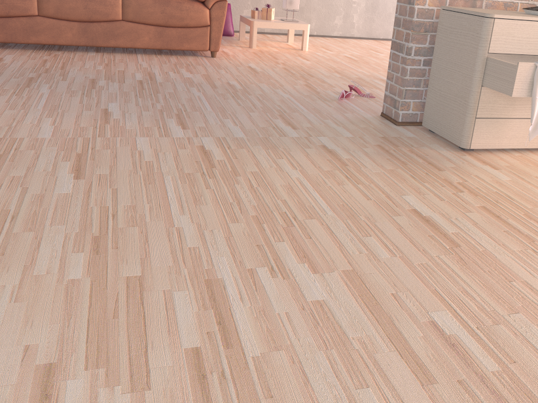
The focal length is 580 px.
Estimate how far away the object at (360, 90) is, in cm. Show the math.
Opposite edges: (349, 84), (374, 98)
True size ≈ 17.8 cm
Size in pixels = sqrt((374 - 349)^2 + (98 - 84)^2) = 29 px
Distance from the camera = focal length * true size / size in pixels = 580 * 17.8 / 29 = 356.0 cm
